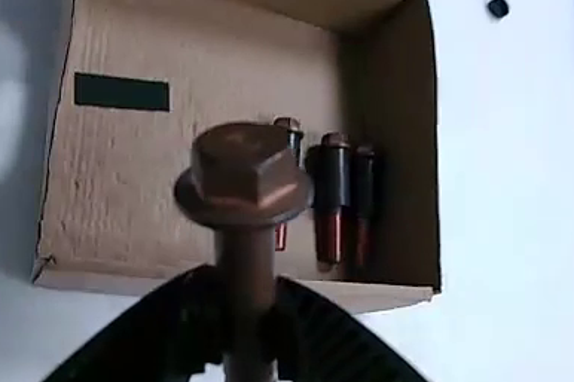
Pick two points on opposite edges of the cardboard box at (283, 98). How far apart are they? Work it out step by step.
True span ≈ 20.5 cm
Edges: (60, 76), (434, 114)
Apparent span = √((434 - 60)² + (114 - 76)²) = 376 px
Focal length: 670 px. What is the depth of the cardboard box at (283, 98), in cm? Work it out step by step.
Depth = focal length · true span / apparent span = 670 · 20.5 / 376 = 36.5 cm
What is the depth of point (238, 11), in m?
0.400
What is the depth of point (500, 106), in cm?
48.1
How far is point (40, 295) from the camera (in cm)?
31.7
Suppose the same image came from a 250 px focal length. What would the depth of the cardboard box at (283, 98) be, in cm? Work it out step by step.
Depth = focal length · true span / apparent span = 250 · 20.5 / 376 = 13.6 cm
